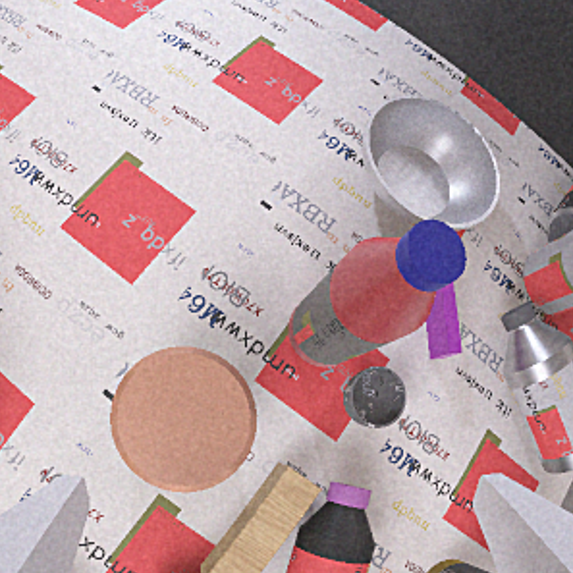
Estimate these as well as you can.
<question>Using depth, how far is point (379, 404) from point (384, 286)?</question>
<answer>Roughly 163 millimeters.</answer>
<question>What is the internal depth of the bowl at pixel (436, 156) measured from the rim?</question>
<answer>Roughly 44 millimeters.</answer>
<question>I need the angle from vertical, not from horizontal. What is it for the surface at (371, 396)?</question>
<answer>Roughly 90°.</answer>
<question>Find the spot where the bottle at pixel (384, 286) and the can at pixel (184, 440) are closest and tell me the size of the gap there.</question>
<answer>Roughly 61 millimeters.</answer>
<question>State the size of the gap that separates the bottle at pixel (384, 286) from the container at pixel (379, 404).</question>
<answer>Roughly 13 millimeters.</answer>
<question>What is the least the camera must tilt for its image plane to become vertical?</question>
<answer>Roughly 69°.</answer>
